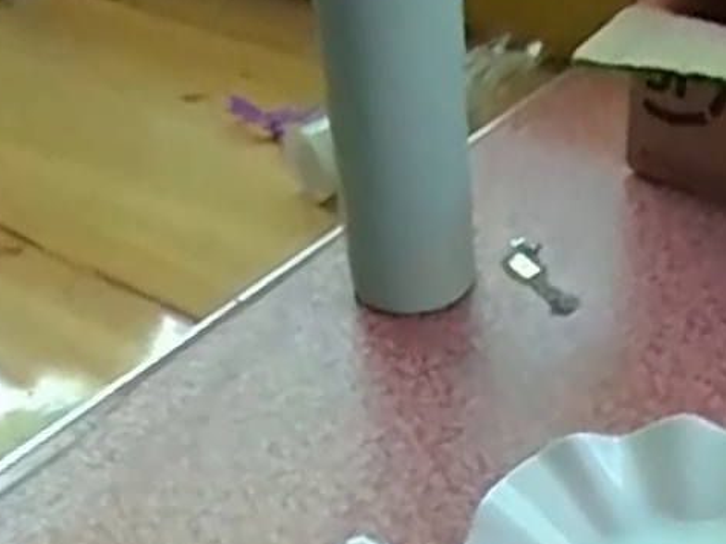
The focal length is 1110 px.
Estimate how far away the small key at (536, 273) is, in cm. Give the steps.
Edges: (508, 247), (579, 307)
Physical size ≈ 4.9 cm
Apparent size = √((579 − 508)² + (307 − 247)²) = 93 px
Depth = focal length × physical size / apparent size = 1110 × 4.9 / 93 = 58.5 cm
